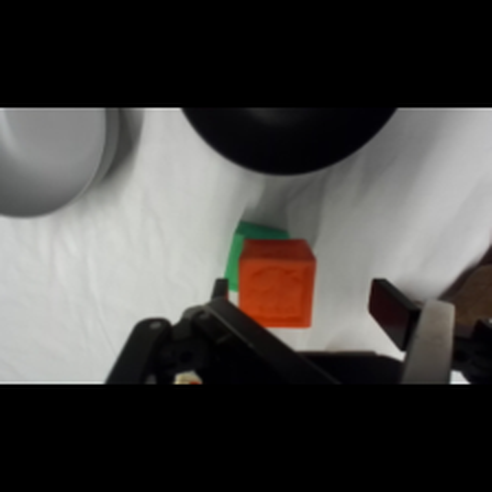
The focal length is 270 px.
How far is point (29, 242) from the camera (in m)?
0.304
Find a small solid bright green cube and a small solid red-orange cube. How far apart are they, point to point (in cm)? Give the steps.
Small solid bright green cube: pixel (244, 231), depth ≈ 26.9 cm
Small solid red-orange cube: pixel (275, 277), depth ≈ 19.4 cm
Gap in the image plane ≈ 4.5 cm
Depth gap = 26.9 - 19.4 = 7.5 cm
Straight-line distance = sqrt(gap in the image plane^2 + depth gap^2) = sqrt(4.5^2 + 7.5^2) = 8.7 cm
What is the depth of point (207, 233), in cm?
28.8
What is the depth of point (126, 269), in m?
0.307
